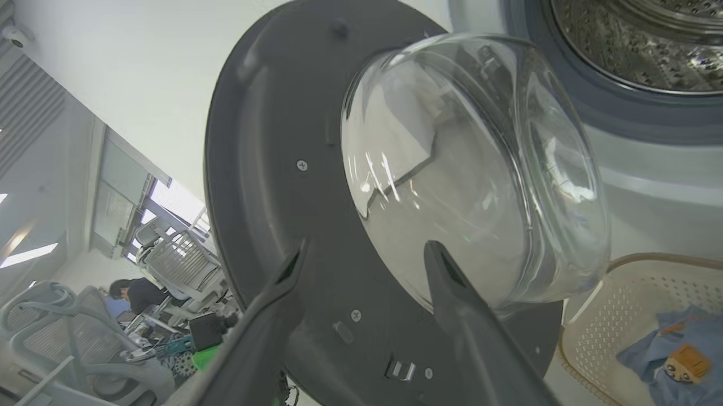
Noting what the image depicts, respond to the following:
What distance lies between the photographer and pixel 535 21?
329 millimetres

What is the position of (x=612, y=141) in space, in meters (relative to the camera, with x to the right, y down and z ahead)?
(0.309, -0.073, 0.336)

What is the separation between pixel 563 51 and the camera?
34.3cm

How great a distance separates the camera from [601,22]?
0.318 m

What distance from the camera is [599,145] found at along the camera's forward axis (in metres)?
0.346

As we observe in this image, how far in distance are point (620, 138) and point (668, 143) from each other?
0.147 ft

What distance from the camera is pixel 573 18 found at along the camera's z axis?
327 mm

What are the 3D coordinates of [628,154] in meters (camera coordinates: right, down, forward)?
(0.323, -0.056, 0.329)

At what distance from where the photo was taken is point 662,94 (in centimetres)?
29.9

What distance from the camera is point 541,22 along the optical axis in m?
0.329

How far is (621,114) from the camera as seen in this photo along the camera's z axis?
1.075 ft

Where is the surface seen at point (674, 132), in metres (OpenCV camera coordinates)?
(0.348, -0.076, 0.295)

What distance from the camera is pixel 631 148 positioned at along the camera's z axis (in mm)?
324
